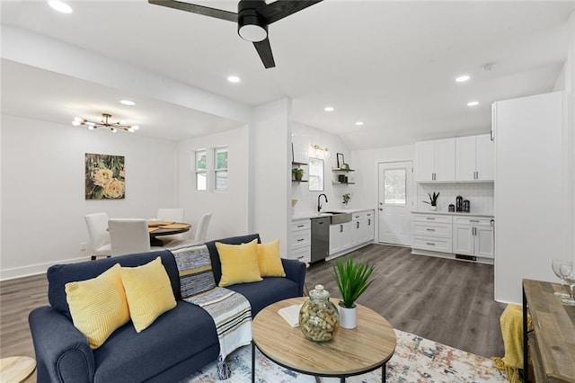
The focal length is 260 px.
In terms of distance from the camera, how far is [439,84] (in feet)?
11.6

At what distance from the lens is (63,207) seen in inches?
178

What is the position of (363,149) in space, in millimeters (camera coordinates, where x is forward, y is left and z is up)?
(7141, -2054, 1130)

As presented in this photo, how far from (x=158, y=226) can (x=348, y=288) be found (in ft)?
11.7

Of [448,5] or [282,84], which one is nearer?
[448,5]

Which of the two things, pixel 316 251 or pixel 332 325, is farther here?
pixel 316 251

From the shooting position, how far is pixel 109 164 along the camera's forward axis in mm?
5059

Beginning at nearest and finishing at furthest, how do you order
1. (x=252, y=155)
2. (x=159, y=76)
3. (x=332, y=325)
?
(x=332, y=325) < (x=159, y=76) < (x=252, y=155)

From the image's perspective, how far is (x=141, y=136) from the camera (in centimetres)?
552

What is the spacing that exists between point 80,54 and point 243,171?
8.16 feet

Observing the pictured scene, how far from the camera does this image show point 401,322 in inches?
106

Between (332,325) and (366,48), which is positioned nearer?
(332,325)

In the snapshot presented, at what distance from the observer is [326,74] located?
10.6 ft

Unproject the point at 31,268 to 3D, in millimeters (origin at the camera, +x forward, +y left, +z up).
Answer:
(4180, 4047, -1216)

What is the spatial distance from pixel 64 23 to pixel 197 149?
11.4 feet

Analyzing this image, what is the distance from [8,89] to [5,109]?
1.11 m

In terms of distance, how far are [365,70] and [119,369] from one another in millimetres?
3451

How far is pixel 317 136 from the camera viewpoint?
19.6 ft

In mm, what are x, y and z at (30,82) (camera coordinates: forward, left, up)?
(2801, 2722, 1158)

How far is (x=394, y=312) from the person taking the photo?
292 centimetres

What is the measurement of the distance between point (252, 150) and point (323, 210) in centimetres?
240

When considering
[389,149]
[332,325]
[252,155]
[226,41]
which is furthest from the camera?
[389,149]

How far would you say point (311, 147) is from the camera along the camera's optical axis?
5.71 m
